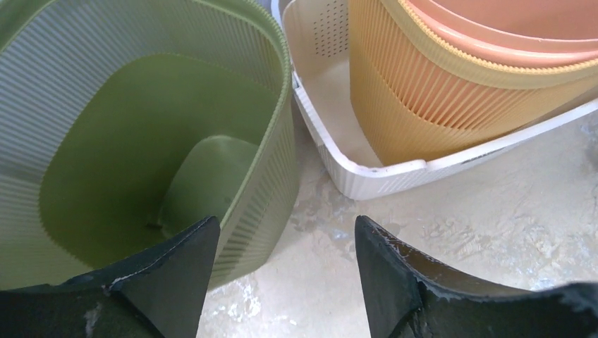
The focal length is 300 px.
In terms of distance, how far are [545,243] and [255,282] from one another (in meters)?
0.418

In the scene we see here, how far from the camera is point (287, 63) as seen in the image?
18.5 cm

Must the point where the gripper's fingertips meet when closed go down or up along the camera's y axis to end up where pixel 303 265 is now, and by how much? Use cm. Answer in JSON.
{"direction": "down", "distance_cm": 11.3}

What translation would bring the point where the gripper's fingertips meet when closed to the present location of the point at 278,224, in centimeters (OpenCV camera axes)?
(-2.3, 4.1, 23.0)

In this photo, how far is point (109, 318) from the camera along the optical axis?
0.062 meters

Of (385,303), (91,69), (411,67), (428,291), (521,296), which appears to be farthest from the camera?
(91,69)

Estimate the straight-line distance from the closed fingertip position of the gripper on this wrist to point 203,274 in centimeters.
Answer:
4.6

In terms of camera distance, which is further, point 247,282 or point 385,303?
point 247,282

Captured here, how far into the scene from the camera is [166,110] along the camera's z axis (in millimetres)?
394

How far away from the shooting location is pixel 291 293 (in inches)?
17.14

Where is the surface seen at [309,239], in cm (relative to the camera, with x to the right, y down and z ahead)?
(0.9, 10.1, 45.5)

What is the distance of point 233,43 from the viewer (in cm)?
26.3

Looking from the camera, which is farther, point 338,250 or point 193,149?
point 193,149

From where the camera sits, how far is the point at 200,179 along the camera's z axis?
49.4 cm

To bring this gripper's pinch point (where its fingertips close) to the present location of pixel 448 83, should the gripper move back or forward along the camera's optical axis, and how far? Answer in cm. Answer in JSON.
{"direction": "forward", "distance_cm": 6.5}

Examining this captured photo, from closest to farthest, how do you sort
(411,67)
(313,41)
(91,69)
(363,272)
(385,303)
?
(385,303)
(363,272)
(411,67)
(91,69)
(313,41)

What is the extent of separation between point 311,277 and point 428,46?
34.7cm

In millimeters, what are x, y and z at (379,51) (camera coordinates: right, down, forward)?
(66, -106, 265)

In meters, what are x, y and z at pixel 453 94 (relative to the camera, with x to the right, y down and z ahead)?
(0.111, -0.057, 0.222)

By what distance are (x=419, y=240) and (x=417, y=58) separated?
11.89 inches

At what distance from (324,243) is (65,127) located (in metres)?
0.343

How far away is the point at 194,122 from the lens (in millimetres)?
451

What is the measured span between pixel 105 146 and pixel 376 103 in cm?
31.3

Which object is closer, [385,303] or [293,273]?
[385,303]

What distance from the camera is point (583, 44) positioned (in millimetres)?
172

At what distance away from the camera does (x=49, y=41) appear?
0.265 meters

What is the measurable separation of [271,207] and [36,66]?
0.793ft
